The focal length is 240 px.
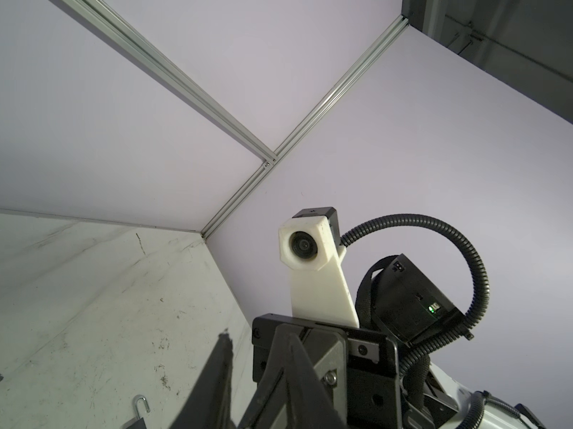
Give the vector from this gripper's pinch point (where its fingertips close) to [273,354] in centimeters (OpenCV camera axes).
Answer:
(0.2, 3.0, 5.5)

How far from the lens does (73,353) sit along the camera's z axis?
0.361 m

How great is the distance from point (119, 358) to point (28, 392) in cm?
12.6

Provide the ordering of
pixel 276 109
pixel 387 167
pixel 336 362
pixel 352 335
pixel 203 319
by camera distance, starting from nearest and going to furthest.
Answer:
pixel 336 362
pixel 352 335
pixel 203 319
pixel 276 109
pixel 387 167

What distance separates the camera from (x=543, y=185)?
0.626 meters

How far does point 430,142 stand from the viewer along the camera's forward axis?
0.716m

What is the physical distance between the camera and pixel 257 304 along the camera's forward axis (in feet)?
2.803

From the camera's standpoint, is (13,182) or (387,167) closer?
(13,182)

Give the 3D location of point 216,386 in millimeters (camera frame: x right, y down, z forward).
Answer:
(-20, 45, 66)

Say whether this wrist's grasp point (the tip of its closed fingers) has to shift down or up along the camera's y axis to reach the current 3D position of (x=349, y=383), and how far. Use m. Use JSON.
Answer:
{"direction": "down", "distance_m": 0.054}

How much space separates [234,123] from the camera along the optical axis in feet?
1.984

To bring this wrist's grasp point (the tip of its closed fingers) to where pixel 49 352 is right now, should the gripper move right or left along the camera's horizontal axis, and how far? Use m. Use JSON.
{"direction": "left", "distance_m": 0.352}

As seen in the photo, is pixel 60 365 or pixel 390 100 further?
pixel 390 100

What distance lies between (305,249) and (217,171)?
0.637 m

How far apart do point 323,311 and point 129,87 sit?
48.6 cm

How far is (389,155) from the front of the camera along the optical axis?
2.465ft

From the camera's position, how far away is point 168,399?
436 millimetres

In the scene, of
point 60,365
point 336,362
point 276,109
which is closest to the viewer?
point 336,362

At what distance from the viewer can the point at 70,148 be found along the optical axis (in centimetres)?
42.1

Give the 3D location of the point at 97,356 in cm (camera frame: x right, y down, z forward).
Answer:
(-32.5, 22.8, 38.5)

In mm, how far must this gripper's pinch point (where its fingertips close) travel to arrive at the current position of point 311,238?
84

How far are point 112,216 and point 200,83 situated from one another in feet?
1.310

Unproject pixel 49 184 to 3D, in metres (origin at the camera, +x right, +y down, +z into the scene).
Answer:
(-0.480, -0.056, 0.441)

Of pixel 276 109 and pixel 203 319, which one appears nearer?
pixel 203 319

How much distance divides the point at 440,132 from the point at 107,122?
815mm

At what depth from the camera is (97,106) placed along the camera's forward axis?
1.320 ft

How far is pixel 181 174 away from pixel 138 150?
0.476 feet
